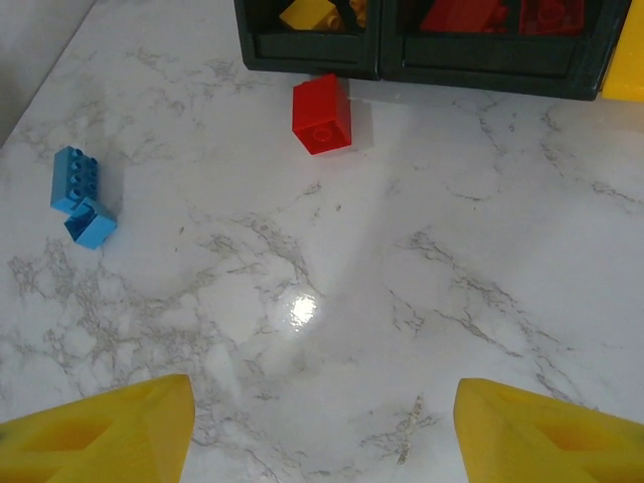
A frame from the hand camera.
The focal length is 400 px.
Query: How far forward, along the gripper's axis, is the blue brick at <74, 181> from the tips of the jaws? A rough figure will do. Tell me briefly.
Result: 277 mm from the fingertips.
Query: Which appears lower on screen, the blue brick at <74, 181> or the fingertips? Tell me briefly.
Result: In the picture, the fingertips appear lower than the blue brick at <74, 181>.
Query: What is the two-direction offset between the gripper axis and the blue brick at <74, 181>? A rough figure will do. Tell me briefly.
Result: The gripper should go 229 mm left and 25 mm down.
